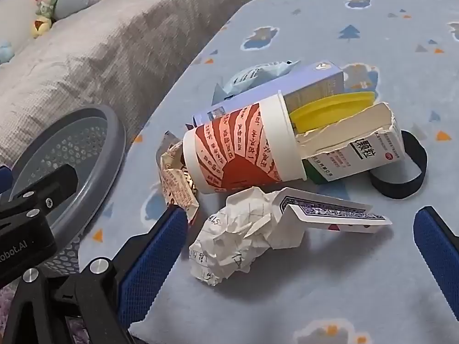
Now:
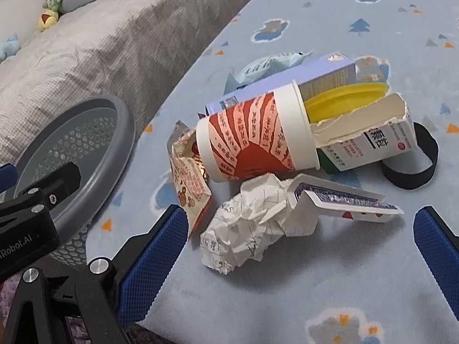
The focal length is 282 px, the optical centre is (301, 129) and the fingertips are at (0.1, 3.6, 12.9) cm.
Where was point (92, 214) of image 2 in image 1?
[83, 224]
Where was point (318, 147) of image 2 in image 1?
[304, 158]
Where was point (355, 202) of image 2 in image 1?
[341, 214]
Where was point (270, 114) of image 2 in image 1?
[255, 126]
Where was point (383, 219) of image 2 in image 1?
[371, 229]
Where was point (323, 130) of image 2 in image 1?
[309, 141]
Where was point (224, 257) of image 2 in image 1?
[211, 269]
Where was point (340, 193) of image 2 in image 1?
[326, 205]
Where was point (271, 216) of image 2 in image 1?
[257, 229]
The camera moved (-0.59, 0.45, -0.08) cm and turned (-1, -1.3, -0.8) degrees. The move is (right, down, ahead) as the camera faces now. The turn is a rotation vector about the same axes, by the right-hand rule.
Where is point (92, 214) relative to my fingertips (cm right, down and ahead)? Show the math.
In image 1: (83, 224)
Lens distortion: too large to triangulate
Depth by eye ≈ 21.4 cm
Right of the camera ≈ -20.9 cm
Down from the camera ≈ 8.5 cm
From the fingertips = (right, down, depth) - fingertips = (-20.9, 8.5, 21.4) - (0.1, 3.6, 12.9) = (-21.0, 4.9, 8.5) cm
Would the fingertips close on that exact spot? no
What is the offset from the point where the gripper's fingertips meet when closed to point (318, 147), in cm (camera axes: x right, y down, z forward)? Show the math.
In image 1: (304, 158)
Lens distortion: small
Without the rotation = (304, 158) rotated by (1, 1.3, 0.8) degrees = (310, 153)
Shift in x = 310 - 318 = -8 px, too small to triangulate
Depth by eye ≈ 21.1 cm
Right of the camera = (x - centre x) × depth / focal length = (318 - 301) × 21.1 / 282 = 1.3 cm
Down from the camera = (y - centre y) × depth / focal length = (147 - 129) × 21.1 / 282 = 1.3 cm
From the fingertips = (right, down, depth) - fingertips = (1.3, 1.3, 21.1) - (0.1, 3.6, 12.9) = (1.2, -2.3, 8.2) cm
Would the fingertips close on that exact spot? no
